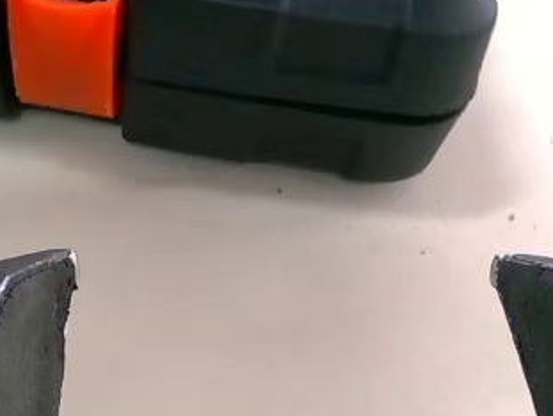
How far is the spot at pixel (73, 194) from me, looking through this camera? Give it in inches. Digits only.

7.6

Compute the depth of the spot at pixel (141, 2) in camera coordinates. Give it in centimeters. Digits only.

17.8

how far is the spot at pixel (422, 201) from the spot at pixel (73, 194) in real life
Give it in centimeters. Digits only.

10.4

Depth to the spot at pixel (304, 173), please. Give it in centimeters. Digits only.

21.7

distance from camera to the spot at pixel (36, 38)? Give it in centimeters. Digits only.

18.4

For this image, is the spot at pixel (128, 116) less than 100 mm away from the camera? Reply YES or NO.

NO

